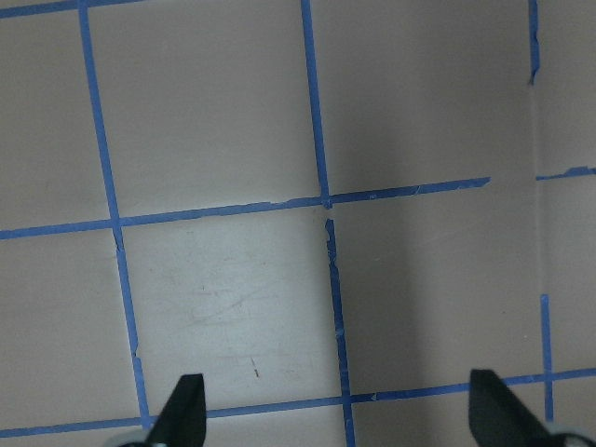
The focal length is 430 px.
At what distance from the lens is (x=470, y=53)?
1.546 ft

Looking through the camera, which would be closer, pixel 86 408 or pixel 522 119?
pixel 522 119

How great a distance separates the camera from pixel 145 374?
511 millimetres

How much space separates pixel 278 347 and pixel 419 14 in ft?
1.334

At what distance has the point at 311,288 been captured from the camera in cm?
50.1

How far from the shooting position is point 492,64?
18.62 inches

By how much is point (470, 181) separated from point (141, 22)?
15.86 inches

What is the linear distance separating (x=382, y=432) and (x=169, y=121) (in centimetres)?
44.3

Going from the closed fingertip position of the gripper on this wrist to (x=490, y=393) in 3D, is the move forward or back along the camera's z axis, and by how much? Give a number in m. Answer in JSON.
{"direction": "back", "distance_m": 0.032}

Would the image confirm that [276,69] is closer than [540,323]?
Yes

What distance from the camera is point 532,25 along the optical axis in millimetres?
468

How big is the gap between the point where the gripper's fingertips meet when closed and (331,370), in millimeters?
372

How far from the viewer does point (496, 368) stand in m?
0.514

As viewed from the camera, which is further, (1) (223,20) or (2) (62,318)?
(2) (62,318)

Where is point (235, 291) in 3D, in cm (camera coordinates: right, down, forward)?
(-7.8, 8.0, 50.0)

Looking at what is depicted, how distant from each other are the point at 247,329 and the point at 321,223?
15.3cm

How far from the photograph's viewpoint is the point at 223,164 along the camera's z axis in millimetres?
483

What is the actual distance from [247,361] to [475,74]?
418mm

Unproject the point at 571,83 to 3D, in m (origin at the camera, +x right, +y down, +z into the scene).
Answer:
(0.299, -0.155, 0.476)

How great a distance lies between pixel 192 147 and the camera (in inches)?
18.92

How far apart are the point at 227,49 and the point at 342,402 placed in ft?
1.403

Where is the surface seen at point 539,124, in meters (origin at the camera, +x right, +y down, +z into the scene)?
(0.266, -0.110, 0.481)

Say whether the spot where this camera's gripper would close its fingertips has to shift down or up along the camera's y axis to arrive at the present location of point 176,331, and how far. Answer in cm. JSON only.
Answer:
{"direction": "down", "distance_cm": 6.9}

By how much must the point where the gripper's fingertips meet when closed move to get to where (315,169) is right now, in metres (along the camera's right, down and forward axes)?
(0.003, -0.119, 0.324)

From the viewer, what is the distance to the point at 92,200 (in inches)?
19.16
